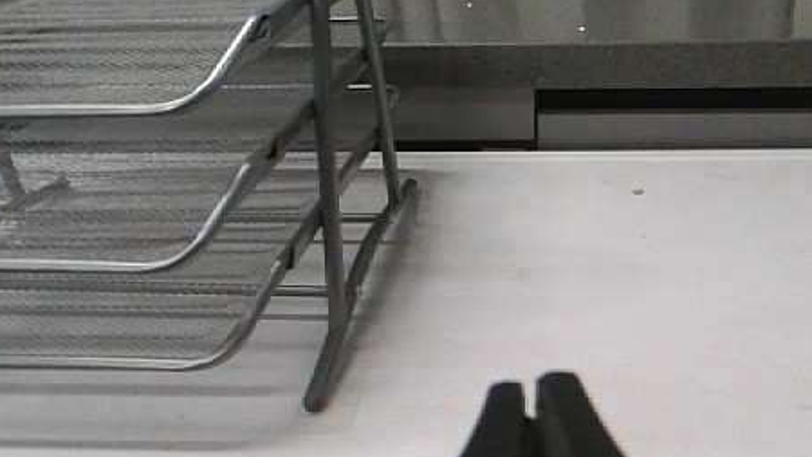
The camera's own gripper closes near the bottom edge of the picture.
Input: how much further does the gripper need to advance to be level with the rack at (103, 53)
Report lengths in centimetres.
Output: approx. 37 centimetres
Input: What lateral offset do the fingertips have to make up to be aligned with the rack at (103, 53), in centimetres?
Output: left: 23 centimetres
